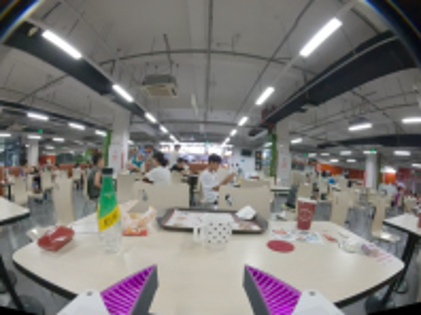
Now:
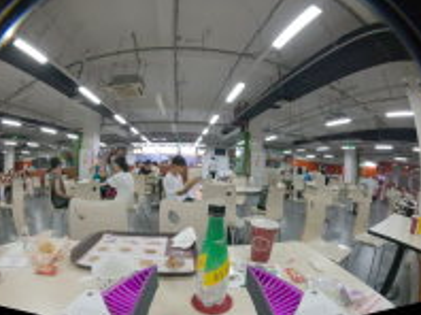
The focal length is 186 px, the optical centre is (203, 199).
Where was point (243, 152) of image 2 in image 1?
[270, 154]
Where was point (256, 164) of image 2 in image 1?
[282, 167]
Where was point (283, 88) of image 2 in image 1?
[309, 92]
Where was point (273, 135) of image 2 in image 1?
[298, 137]
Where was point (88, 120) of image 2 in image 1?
[117, 117]
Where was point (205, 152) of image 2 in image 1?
[232, 152]
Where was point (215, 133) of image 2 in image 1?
[243, 134]
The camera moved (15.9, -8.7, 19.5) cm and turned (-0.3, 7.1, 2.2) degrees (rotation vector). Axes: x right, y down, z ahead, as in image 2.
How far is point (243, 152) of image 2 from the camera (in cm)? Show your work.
Match in image 1: (270, 154)
Lens distortion: too large to triangulate
Estimated depth ≈ 738.7 cm
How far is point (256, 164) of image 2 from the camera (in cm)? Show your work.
Match in image 1: (282, 167)
Lens distortion: too large to triangulate
Estimated depth ≈ 727.8 cm
